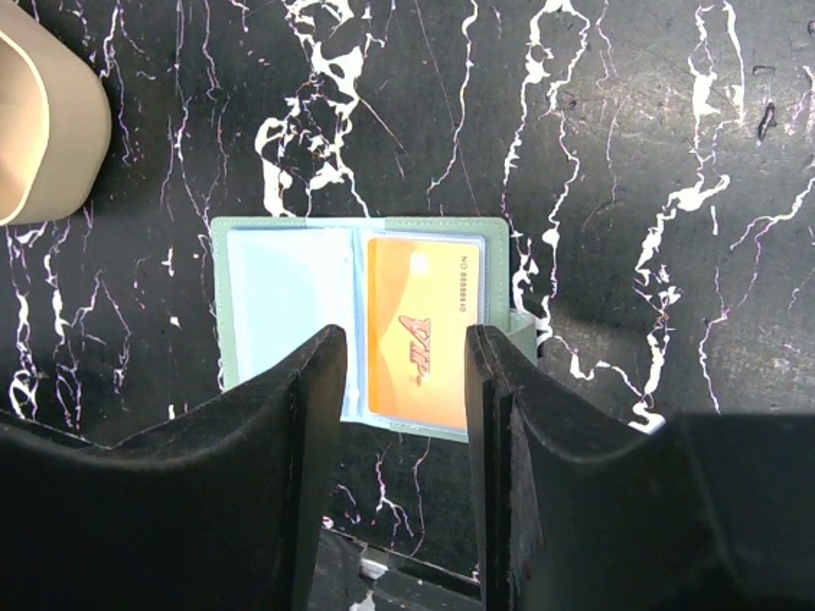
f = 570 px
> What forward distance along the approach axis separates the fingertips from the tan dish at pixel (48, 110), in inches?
I'd say 6.1 inches.
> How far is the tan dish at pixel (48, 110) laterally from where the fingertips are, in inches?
I'd say 7.0 inches left.
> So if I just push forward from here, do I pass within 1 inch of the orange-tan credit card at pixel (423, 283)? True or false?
false
